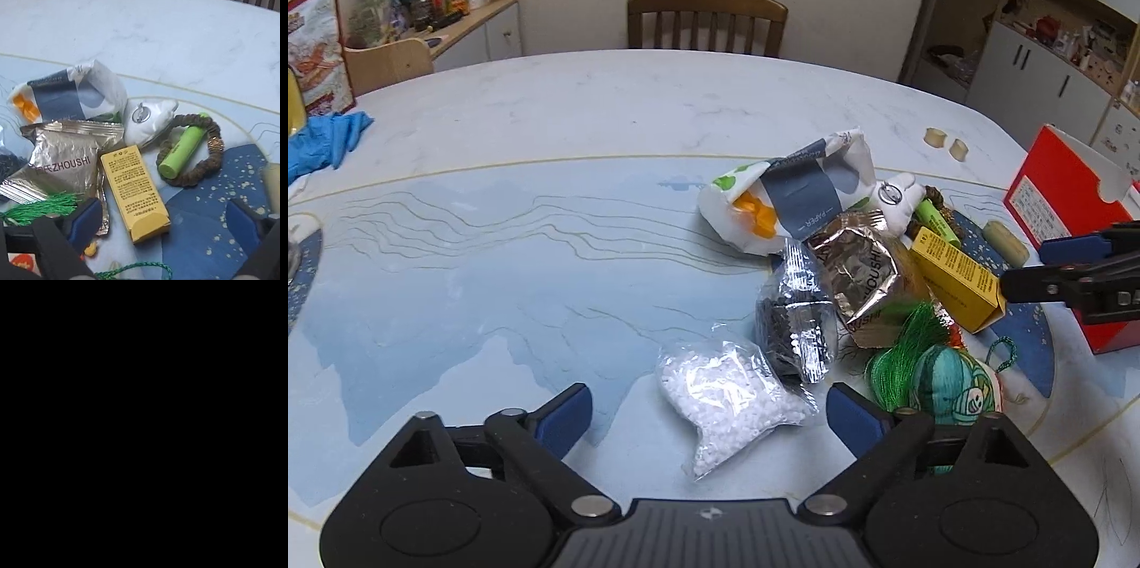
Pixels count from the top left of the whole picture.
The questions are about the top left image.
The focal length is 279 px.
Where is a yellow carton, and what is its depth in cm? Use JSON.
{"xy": [134, 190], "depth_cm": 20.4}
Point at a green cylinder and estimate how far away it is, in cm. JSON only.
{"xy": [181, 154], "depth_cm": 23.6}
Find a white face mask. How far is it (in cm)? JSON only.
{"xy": [149, 118], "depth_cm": 25.3}
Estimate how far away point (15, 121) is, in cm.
29.4
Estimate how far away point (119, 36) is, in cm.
41.0
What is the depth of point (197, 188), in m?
0.24
